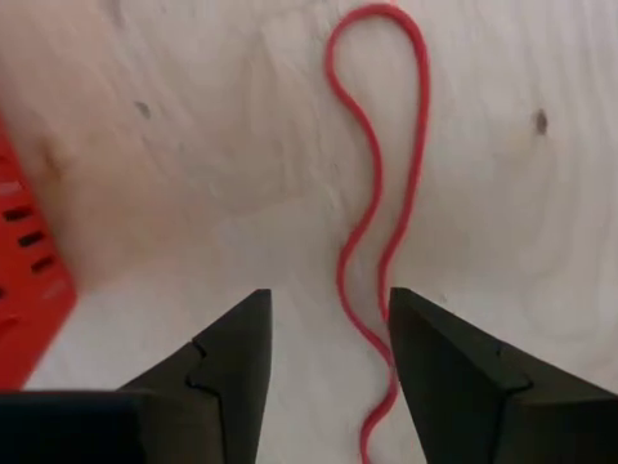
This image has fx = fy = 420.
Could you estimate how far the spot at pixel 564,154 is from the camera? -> 110 mm from the camera.
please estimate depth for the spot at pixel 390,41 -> That's 105 mm.
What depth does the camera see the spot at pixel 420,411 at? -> It's roughly 87 mm from the lens.
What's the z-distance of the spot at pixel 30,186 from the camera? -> Its depth is about 115 mm.
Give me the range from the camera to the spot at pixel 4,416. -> Around 34 mm.
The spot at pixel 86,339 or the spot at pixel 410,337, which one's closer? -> The spot at pixel 410,337 is closer to the camera.
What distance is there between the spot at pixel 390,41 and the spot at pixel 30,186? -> That's roughly 107 mm.
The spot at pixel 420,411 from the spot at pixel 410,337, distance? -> Best guess: 15 mm.
